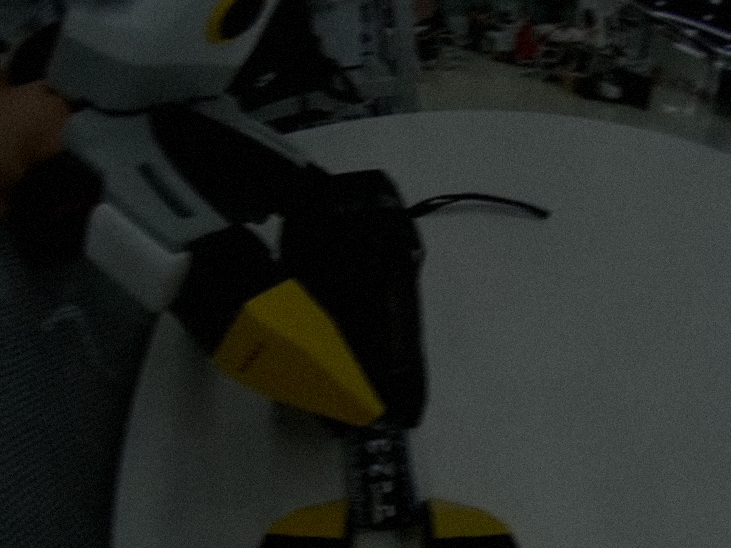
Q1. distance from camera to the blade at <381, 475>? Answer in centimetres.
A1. The distance from the camera to the blade at <381, 475> is 10.5 cm.

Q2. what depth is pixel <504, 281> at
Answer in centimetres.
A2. In camera coordinates, pixel <504, 281> has a depth of 19.3 cm.

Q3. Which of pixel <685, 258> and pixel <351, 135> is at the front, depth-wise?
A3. Pixel <685, 258> and pixel <351, 135> differ in depth, and the closer of them is pixel <685, 258>.

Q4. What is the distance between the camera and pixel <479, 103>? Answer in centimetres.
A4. In camera coordinates, pixel <479, 103> has a depth of 278.4 cm.

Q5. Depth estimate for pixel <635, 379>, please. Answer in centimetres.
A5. The distance between the lens and pixel <635, 379> is 13.3 cm.

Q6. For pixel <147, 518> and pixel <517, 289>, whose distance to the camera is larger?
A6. Of pixel <147, 518> and pixel <517, 289>, the more distant from the viewpoint is pixel <517, 289>.

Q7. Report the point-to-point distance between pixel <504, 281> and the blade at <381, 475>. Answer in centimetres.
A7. The segment joining pixel <504, 281> and the blade at <381, 475> has a length of 13.3 cm.

